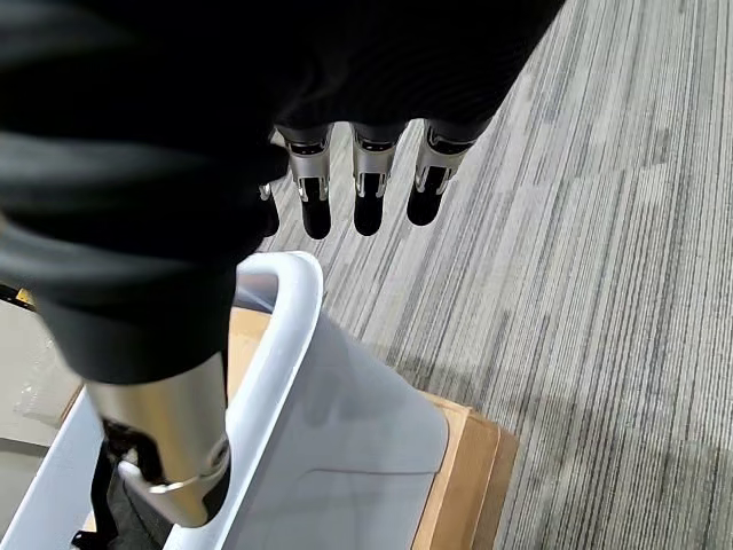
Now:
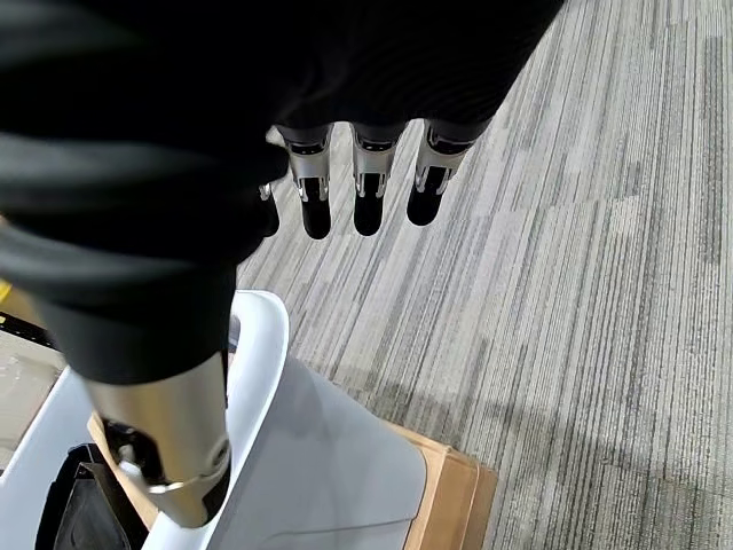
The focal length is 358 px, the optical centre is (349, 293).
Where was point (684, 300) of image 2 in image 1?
[711, 267]
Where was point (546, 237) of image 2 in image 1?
[570, 209]
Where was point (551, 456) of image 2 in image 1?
[572, 421]
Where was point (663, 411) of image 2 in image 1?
[687, 376]
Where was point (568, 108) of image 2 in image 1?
[594, 77]
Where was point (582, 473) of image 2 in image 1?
[603, 437]
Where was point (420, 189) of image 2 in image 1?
on the gripper
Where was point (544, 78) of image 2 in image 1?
[569, 47]
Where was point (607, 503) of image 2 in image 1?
[628, 464]
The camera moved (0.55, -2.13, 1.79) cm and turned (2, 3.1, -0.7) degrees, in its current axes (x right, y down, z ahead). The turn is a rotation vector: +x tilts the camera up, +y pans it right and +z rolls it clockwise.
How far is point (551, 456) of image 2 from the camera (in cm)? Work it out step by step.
In image 1: (572, 421)
Lens distortion: small
Without the rotation = (572, 421) rotated by (-2, -3.1, 0.7) degrees = (547, 434)
Shift in y = 434 - 456 = -22 px
Pixels from centre = 434 - 293 = 141 px
Depth = (focal length * move down - pixels from centre * move ahead) / shift = (358 * (-2.13) - 141 * 1.79) / (-22) = (-762.54 - 252.39) / (-22) = -1014.93 / (-22) = 46.1 cm
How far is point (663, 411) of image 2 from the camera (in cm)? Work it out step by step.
In image 1: (687, 376)
Lens distortion: small
Without the rotation = (687, 376) rotated by (-2, -3.1, 0.7) degrees = (654, 389)
Shift in y = 389 - 411 = -22 px
Pixels from centre = 389 - 293 = 96 px
Depth = (focal length * move down - pixels from centre * move ahead) / shift = (358 * (-2.13) - 96 * 1.79) / (-22) = (-762.54 - 171.84) / (-22) = -934.38 / (-22) = 42.5 cm
